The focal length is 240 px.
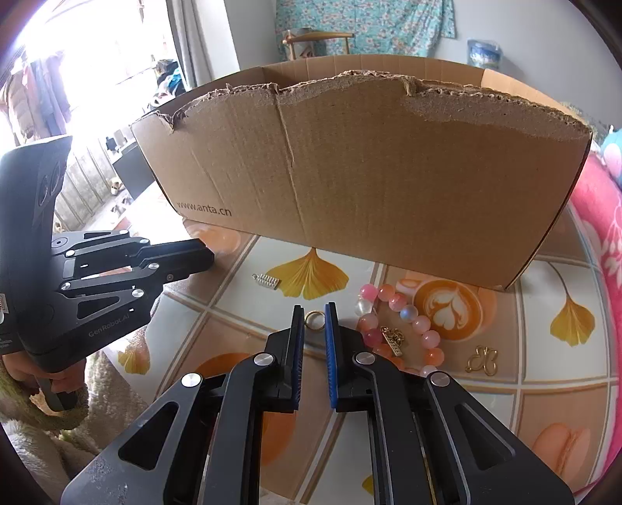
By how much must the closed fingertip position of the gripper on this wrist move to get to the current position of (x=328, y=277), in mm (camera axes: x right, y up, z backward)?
(5, 23, -20)

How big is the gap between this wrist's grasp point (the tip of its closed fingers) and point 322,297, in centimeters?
1.6

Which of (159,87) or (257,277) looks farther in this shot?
(159,87)

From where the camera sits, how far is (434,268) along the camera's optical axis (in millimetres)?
132

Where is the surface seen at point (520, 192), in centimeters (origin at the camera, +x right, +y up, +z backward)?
(8.6, 2.7, -7.2)

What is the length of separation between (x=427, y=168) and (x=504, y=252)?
0.211 ft

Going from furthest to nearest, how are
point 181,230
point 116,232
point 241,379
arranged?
point 181,230 > point 116,232 > point 241,379

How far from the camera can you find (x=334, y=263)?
0.155 meters

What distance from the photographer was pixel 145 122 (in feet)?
0.402

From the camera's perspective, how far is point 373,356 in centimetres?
8.0

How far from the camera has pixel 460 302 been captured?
123 millimetres

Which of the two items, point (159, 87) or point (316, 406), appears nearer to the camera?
point (316, 406)

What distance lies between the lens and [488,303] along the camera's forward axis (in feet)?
0.387

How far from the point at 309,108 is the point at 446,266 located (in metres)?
0.111

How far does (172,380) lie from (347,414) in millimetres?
104

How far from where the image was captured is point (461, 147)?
73 mm

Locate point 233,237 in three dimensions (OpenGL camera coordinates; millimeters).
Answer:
(-68, 15, -186)

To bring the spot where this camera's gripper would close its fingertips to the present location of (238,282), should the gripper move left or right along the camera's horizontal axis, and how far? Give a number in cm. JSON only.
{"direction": "left", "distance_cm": 5.5}

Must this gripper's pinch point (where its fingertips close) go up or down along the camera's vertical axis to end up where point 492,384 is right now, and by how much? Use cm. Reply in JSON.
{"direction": "down", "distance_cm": 3.1}

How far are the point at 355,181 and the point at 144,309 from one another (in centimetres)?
12.7

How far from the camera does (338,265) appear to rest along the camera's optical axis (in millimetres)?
154

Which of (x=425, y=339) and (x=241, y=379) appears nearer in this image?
(x=241, y=379)

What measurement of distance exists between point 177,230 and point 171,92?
188.5cm

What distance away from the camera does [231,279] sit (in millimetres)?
158

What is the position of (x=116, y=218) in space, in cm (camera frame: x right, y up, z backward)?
(-134.1, 24.9, -116.5)

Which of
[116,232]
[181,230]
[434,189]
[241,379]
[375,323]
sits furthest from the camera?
[181,230]

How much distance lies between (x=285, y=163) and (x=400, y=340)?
0.109m
